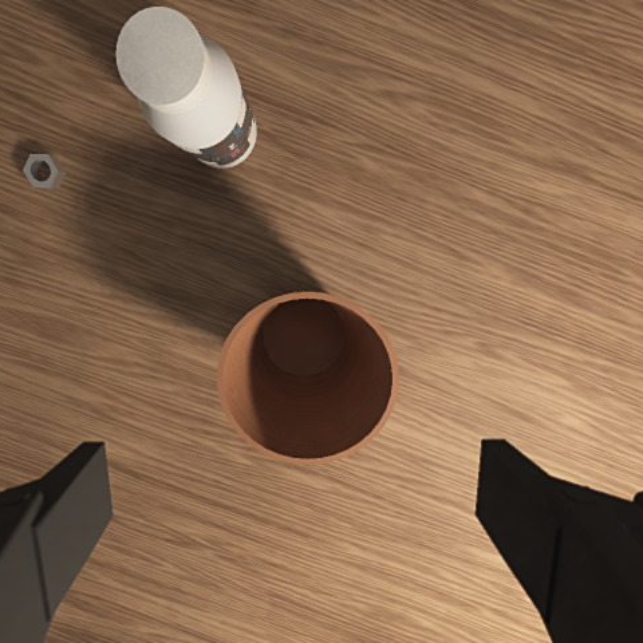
- finger-to-nut gap (meters): 0.27
- the bottle offset left or right of the fingertips (meters): 0.04 left
- the bottle offset above or below gripper aim (wrist camera) (meters): 0.10 up
- depth to the cup (meters): 0.30
- the spot at [340, 59] left-right offset from the jaws (meters): 0.03 right
